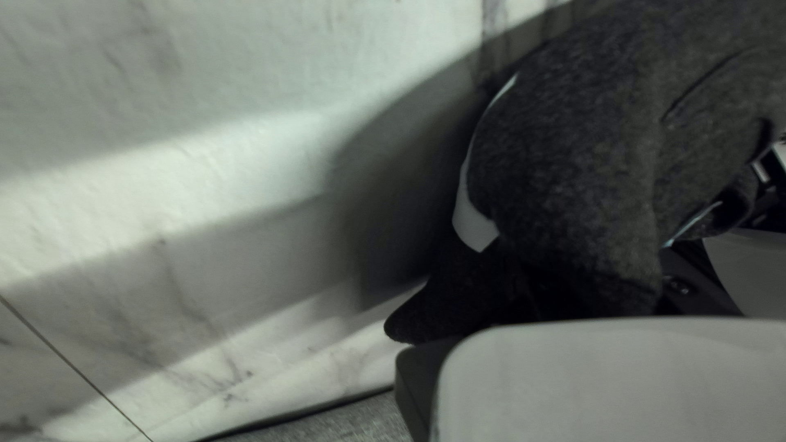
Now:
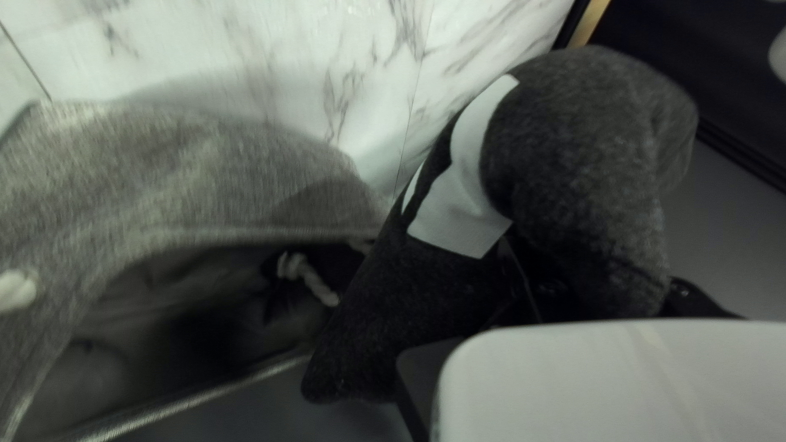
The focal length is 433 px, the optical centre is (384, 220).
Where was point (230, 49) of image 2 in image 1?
[326, 367]
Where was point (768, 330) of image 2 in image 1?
on the gripper
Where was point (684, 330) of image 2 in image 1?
on the gripper
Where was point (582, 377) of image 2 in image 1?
on the gripper
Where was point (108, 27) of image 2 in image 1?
[227, 396]
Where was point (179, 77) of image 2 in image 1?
[276, 398]
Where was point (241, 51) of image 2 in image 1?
[335, 364]
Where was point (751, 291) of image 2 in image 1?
out of view
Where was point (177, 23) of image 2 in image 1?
[286, 371]
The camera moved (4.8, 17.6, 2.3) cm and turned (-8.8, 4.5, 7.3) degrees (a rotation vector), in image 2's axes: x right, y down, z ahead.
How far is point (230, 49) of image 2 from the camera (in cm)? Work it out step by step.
In image 1: (326, 367)
Lens distortion: small
Without the rotation = (326, 367) rotated by (8.8, -4.5, -7.3) degrees = (309, 305)
Disparity in y = 305 - 49 = 256 px
Pixels from centre = 305 - 220 = 85 px
Depth = (focal length · move down - pixels from centre · move ahead) / disparity = (433 · 17.6 - 85 · 2.3) / 256 = (7620.8 - 195.5) / 256 = 7425.3 / 256 = 29.0 cm
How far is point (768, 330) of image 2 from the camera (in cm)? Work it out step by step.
In image 1: it moves with the camera, so can't triangulate
Estimated depth ≈ 7.5 cm
